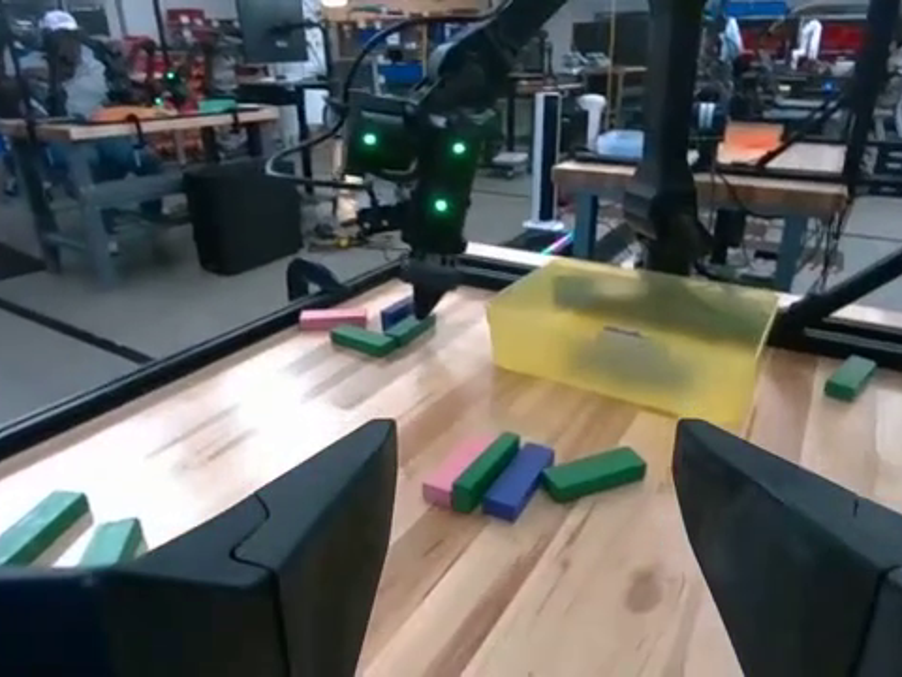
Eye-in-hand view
For someone behind the camera facing the same way, is the green block at x=598, y=472 on their left-hand side?

no

Would it be false to say the pink block at x=438, y=482 is to the right of the green block at x=598, y=472 from the camera's view?

yes

